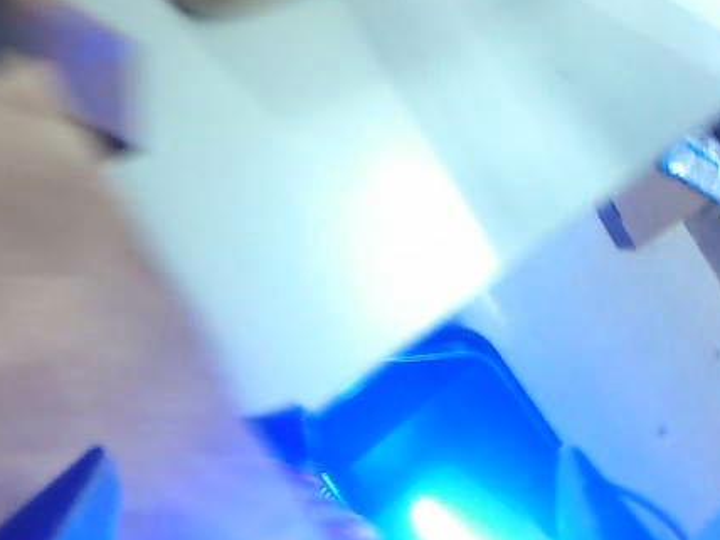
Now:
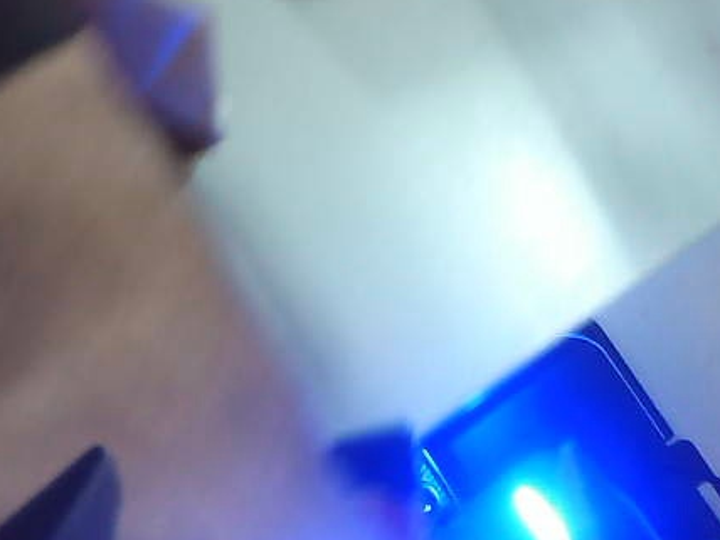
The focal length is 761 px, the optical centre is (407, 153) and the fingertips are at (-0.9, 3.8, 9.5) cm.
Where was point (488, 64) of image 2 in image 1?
[370, 89]
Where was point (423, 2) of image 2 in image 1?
[313, 34]
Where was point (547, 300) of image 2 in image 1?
[422, 290]
